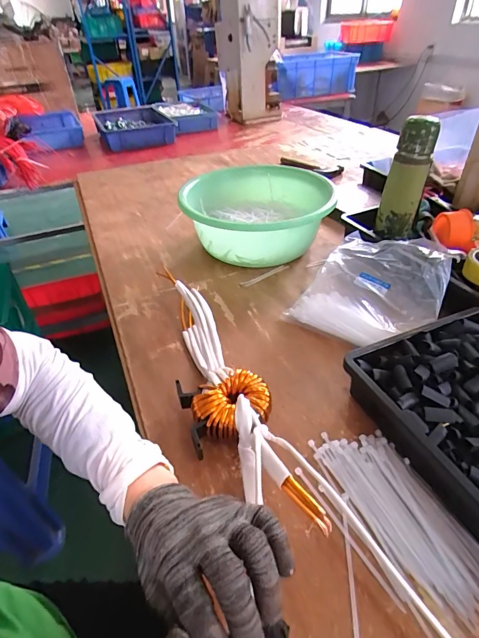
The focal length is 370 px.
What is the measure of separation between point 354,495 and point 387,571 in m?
0.069

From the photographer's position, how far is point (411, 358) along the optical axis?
449 mm

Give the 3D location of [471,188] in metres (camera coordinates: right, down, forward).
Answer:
(0.545, -0.307, 0.873)

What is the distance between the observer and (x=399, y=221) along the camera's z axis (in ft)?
2.281

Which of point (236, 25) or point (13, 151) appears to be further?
point (236, 25)

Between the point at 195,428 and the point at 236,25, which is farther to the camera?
the point at 236,25

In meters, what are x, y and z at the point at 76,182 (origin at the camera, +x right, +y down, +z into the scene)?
(-0.510, -0.424, 1.158)

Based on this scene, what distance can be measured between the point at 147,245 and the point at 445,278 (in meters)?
0.595

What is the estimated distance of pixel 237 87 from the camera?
1603 millimetres

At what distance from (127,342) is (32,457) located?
658 millimetres

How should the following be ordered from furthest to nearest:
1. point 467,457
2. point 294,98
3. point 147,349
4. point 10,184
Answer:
point 294,98, point 10,184, point 147,349, point 467,457

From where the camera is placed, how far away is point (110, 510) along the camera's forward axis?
32.9 centimetres

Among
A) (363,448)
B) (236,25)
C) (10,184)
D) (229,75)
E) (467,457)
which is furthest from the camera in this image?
(229,75)

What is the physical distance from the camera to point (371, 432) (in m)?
0.442

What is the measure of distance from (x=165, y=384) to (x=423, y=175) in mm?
562

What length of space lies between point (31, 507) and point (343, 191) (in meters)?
1.177

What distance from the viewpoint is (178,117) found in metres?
1.646

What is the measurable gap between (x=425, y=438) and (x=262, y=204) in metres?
0.627

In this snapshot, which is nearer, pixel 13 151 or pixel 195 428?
pixel 195 428

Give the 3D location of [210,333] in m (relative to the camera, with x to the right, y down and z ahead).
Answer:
(-0.041, 0.020, 0.524)

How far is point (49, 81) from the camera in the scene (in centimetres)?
180.7

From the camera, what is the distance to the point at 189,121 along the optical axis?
1.640m

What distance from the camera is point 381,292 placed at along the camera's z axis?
60.7 centimetres
